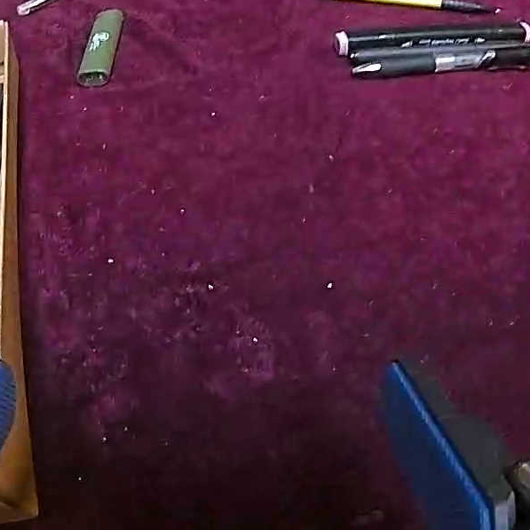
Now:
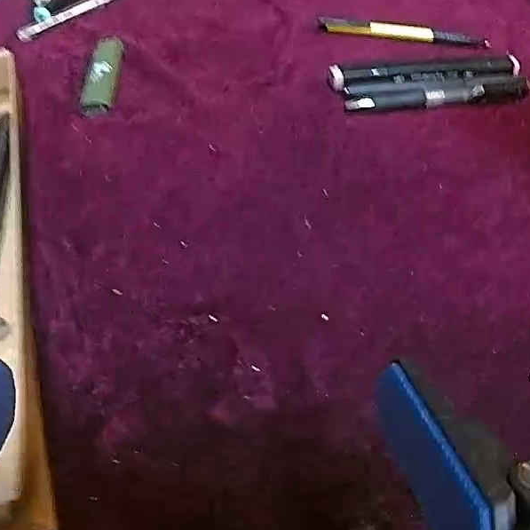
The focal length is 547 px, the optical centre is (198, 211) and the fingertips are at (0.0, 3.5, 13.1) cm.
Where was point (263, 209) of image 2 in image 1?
[265, 175]
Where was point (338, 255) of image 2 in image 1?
[344, 221]
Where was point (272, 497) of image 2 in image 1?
[269, 478]
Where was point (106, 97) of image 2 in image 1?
[104, 65]
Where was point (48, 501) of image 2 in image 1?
[31, 481]
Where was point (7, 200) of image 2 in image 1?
out of view
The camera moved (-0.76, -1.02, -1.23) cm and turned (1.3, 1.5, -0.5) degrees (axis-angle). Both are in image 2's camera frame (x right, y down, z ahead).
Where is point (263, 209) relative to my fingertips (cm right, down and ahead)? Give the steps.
Same point in image 1: (265, 175)
Lens distortion: small
With the camera's turn undone = (265, 175) rotated by (-1.3, -1.5, 0.5) degrees = (251, 188)
Disparity in y = 188 - 209 = -21 px
Pixels from centre = 188 - 211 = -23 px
Depth = (focal length * move down - pixels from centre * move ahead) / disparity = (547 * (-1.02) - (-23) * (-1.23)) / (-21) = (-557.94 - 28.29) / (-21) = -586.23 / (-21) = 27.9 cm
Right of the camera = (x - centre x) * depth / focal length = (263 - 198) * 27.9 / 547 = 3.3 cm
Down from the camera = (y - centre y) * depth / focal length = (209 - 211) * 27.9 / 547 = -0.1 cm
Offset = (right, down, depth) - fingertips = (3.3, -0.1, 27.9) - (0.0, 3.5, 13.1) = (3.3, -3.6, 14.8) cm
Between the fingers? no
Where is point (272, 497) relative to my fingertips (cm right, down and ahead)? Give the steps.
Same point in image 1: (269, 478)
Lens distortion: too large to triangulate
Depth ≈ 17.8 cm
Right of the camera ≈ 2.7 cm
Down from the camera ≈ 10.4 cm
Offset = (right, down, depth) - fingertips = (2.7, 10.4, 17.8) - (0.0, 3.5, 13.1) = (2.7, 6.9, 4.7) cm
Between the fingers? no
